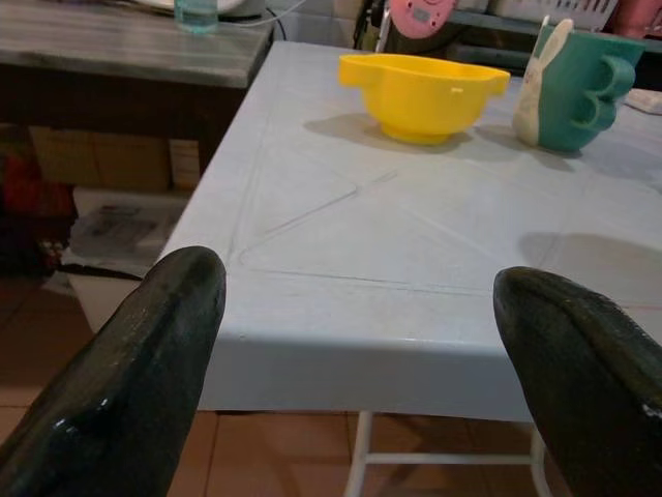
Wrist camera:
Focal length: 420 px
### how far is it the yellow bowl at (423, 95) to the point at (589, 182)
Roughly 147 millimeters.

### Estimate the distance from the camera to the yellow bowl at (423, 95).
Roughly 321 millimeters.

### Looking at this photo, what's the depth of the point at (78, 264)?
Roughly 884 millimeters.

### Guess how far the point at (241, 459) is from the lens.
Roughly 832 millimeters.

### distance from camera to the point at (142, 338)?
Roughly 64 millimeters.

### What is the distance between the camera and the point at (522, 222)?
Roughly 258 millimeters.

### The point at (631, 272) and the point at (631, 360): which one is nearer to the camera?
The point at (631, 360).

